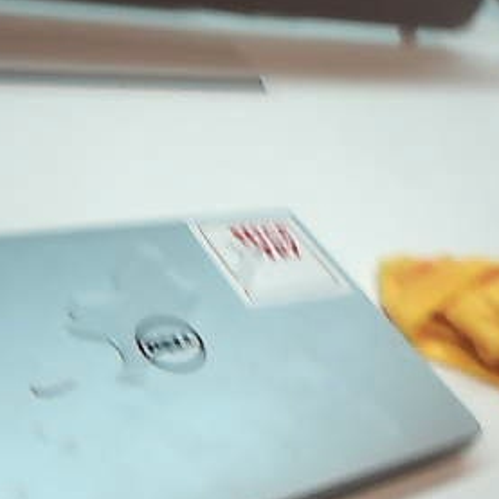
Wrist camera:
### In a frame centered on the laptop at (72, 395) with image x pointing right, is the x coordinate of the dark oval logo negative or positive?
A: negative B: positive
B

### Someone meant to say 'the right one' of the laptop and the dark oval logo, as the camera sees them, but said 'the left one' by mistake. Which did they intend, the dark oval logo or the laptop?
A: the laptop B: the dark oval logo
B

